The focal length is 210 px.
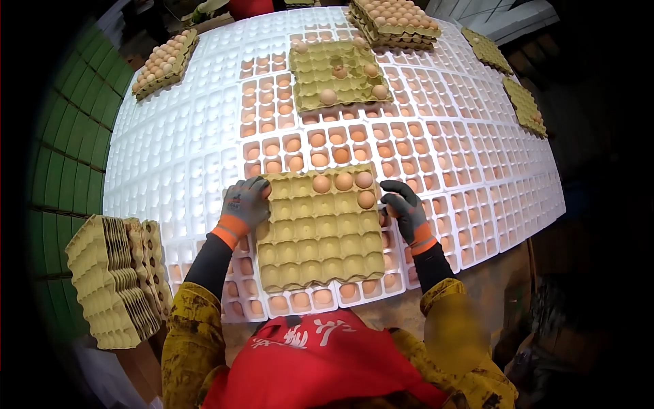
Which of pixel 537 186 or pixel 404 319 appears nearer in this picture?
pixel 537 186

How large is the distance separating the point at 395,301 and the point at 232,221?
4.392ft

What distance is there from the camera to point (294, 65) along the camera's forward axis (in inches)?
20.83

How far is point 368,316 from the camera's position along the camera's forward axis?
1.405 metres

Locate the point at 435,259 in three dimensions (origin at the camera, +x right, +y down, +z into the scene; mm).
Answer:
(170, 96, 376)

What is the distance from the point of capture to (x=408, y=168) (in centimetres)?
58.7

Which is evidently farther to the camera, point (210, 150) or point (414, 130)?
point (414, 130)

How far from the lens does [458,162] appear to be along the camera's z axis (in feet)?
2.057

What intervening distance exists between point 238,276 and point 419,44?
106.5 centimetres

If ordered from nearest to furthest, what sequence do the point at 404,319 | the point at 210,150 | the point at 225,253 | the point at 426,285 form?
the point at 225,253, the point at 426,285, the point at 210,150, the point at 404,319

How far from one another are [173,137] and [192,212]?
289mm

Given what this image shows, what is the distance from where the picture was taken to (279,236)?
18.46 inches

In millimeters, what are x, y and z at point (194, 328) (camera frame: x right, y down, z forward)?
(-237, 183, 218)

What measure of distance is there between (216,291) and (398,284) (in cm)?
45.8

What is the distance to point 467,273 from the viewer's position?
5.467 feet

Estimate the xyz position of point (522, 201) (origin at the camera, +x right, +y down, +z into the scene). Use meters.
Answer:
(0.730, -0.037, 0.652)

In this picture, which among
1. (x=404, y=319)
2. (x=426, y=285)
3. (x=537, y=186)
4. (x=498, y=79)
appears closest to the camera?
(x=426, y=285)

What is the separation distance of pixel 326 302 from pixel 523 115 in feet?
3.902

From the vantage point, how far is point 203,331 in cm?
23.0

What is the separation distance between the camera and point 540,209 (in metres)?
0.675

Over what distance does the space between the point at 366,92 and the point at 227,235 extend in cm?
53.2

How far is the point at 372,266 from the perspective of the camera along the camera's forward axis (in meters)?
0.506
